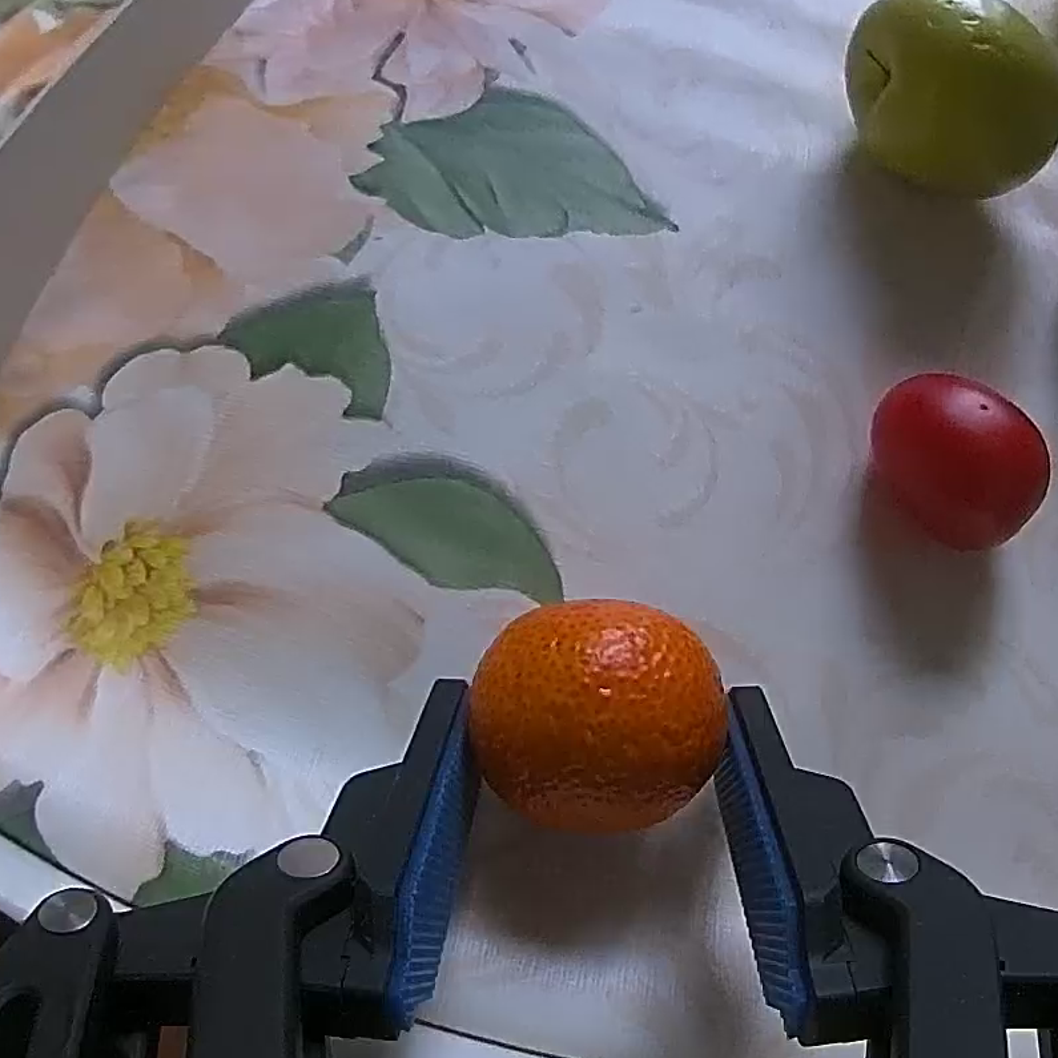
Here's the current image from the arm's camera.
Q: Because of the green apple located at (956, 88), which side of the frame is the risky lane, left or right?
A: right
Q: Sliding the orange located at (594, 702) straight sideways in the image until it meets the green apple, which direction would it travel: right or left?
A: right
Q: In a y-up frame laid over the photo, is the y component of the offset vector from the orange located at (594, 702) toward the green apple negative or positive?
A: positive
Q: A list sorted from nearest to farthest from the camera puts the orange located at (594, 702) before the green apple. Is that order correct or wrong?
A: correct
